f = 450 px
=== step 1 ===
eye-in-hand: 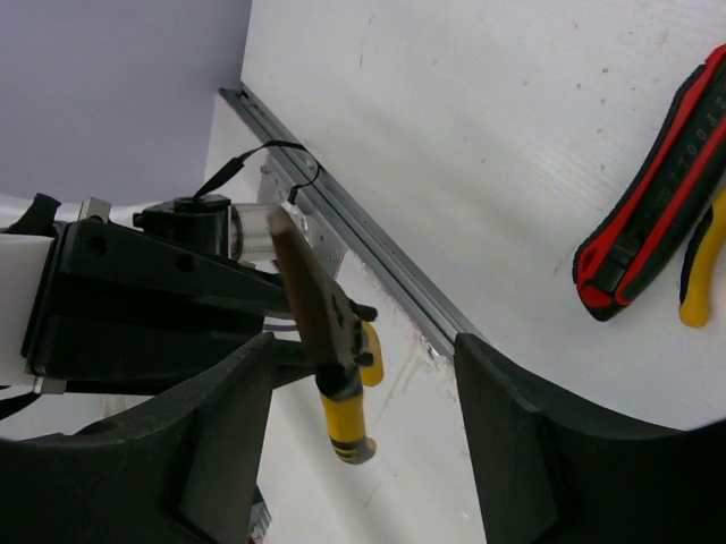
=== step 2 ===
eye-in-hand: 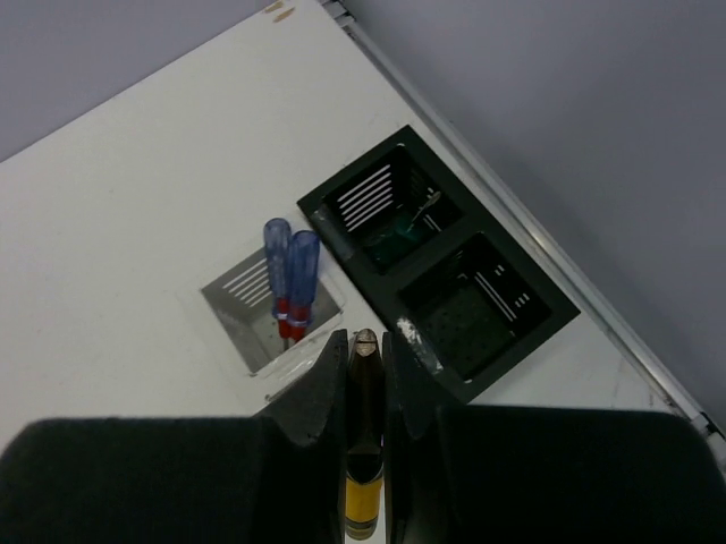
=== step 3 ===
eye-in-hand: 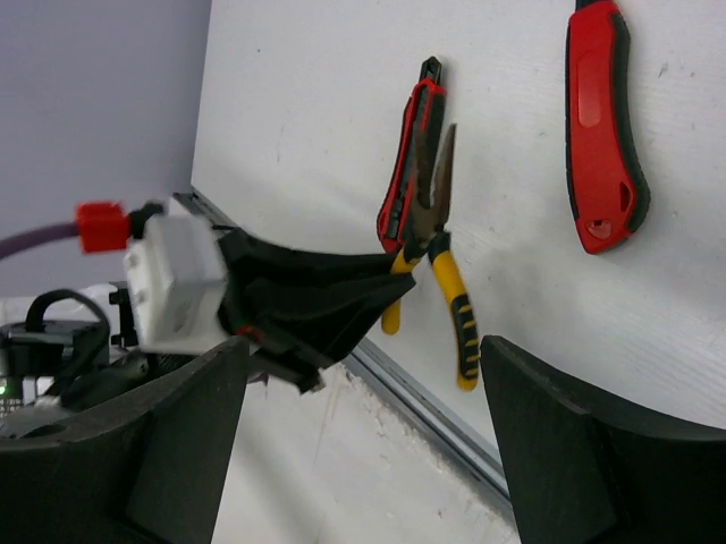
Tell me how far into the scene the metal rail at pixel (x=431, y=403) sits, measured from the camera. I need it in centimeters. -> Relative to the camera, the metal rail at pixel (x=431, y=403) sits at a depth of 37.5 cm.
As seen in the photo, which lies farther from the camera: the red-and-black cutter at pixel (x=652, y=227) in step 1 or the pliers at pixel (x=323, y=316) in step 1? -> Between the red-and-black cutter at pixel (x=652, y=227) in step 1 and the pliers at pixel (x=323, y=316) in step 1, the greater distance from the camera belongs to the red-and-black cutter.
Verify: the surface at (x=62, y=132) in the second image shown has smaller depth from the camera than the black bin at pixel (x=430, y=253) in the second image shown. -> No.
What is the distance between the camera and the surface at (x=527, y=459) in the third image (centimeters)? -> From where the picture was taken, the surface at (x=527, y=459) in the third image is about 10.6 cm away.
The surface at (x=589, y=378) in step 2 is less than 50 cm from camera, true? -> Yes.
